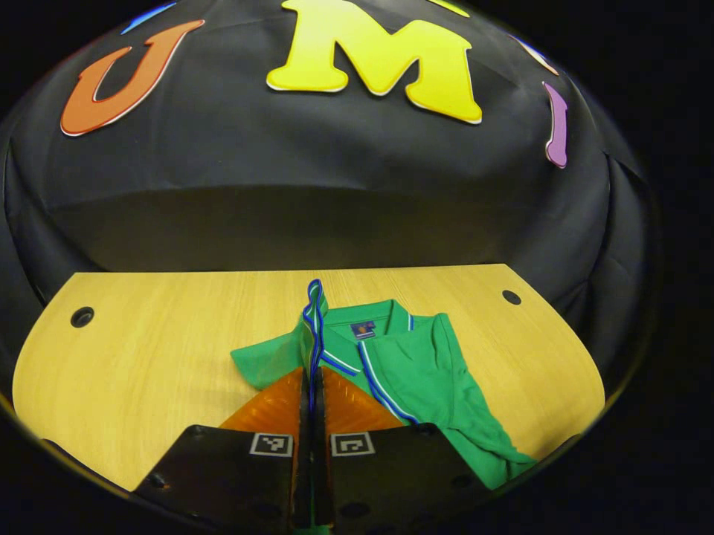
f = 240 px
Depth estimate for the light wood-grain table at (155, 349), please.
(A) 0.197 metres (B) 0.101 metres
(A) 0.197 metres

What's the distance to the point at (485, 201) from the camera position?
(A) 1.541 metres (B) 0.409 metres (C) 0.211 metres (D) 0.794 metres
(B) 0.409 metres

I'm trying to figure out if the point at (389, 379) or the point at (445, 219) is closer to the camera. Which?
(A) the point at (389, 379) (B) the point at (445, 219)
(A) the point at (389, 379)

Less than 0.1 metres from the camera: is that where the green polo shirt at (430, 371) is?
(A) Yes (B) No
(B) No

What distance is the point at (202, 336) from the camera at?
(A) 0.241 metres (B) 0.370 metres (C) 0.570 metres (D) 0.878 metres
(A) 0.241 metres

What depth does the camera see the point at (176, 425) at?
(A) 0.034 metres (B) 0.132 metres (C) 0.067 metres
(B) 0.132 metres

